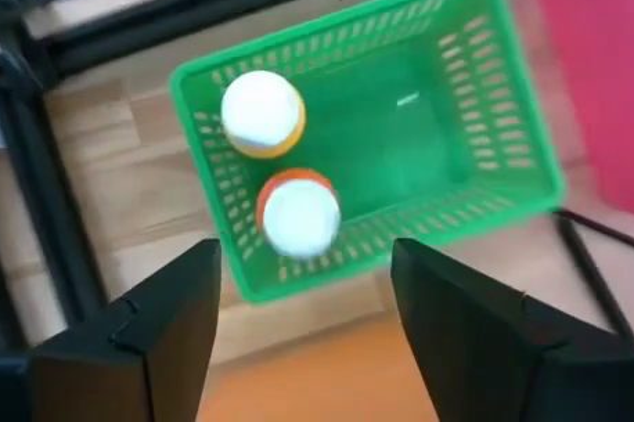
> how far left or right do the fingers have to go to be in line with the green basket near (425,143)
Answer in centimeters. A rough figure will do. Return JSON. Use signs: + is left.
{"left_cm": -8}
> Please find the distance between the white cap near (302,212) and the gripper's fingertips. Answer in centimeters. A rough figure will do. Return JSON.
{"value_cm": 5}
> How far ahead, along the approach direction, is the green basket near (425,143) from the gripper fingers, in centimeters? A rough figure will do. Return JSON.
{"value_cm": 15}
